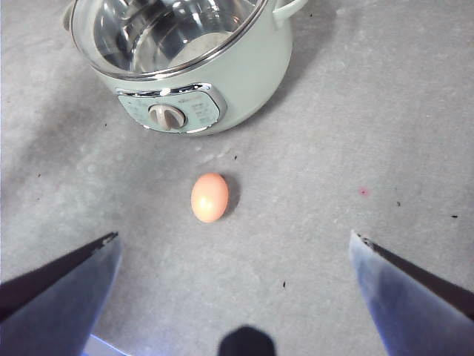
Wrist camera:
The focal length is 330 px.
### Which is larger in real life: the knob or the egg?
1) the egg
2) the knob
1)

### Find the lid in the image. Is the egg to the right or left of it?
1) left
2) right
2)

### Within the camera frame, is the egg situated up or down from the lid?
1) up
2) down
2)

